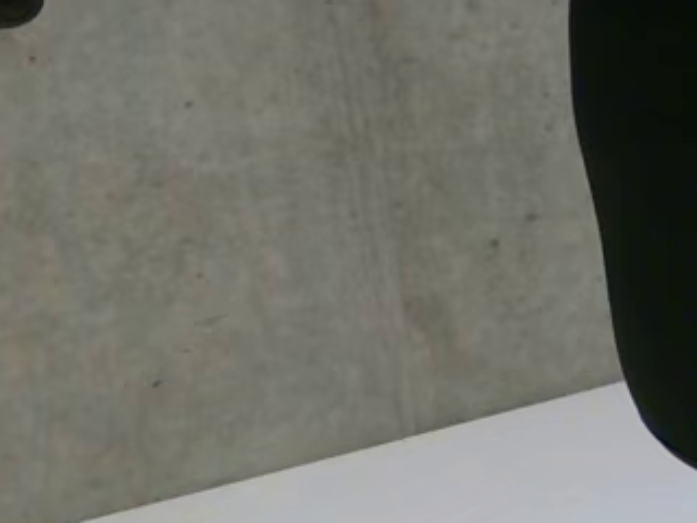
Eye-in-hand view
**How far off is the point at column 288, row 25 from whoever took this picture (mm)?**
Depth: 677 mm.

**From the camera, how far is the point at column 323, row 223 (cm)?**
I'd say 71.0 cm.

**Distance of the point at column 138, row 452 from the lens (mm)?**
About 697 mm from the camera.

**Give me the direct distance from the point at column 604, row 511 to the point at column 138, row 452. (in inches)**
Somewhere around 14.3 in.

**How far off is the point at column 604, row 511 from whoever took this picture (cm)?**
It's 62.2 cm away.

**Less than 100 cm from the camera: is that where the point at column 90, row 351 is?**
yes

